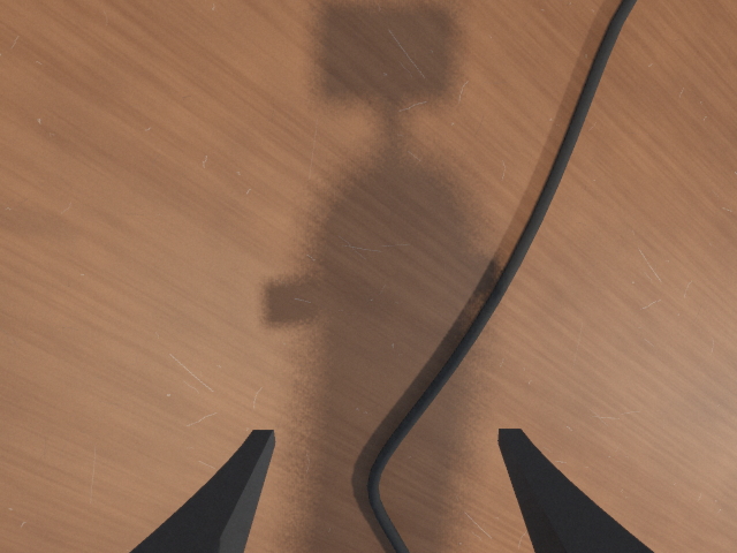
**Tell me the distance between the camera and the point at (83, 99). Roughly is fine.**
Close to 166 millimeters.

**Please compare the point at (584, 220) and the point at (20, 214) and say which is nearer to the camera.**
The point at (20, 214), I think.

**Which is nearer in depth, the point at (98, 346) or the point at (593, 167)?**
The nearer one is the point at (98, 346).

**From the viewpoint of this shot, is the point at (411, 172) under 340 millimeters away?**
Yes.

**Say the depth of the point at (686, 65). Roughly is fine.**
I'd estimate 223 millimeters.

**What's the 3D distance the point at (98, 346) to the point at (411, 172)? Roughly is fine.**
Around 176 millimeters.

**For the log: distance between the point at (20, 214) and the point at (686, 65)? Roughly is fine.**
~362 millimeters

